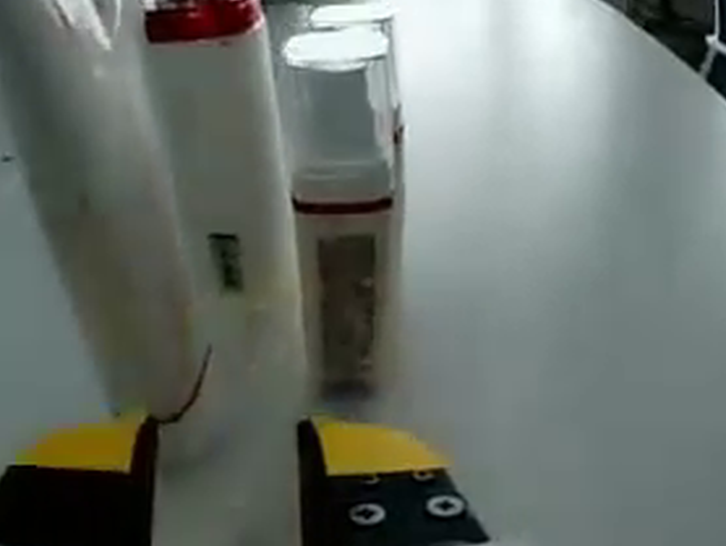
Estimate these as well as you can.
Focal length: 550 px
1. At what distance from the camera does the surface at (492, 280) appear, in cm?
about 25.0 centimetres
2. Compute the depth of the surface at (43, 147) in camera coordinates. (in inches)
about 3.6 inches
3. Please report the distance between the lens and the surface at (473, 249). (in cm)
about 27.0 centimetres
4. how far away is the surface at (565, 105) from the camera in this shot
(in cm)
about 41.5 centimetres
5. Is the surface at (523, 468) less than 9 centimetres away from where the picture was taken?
no
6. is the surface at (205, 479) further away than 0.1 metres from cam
yes
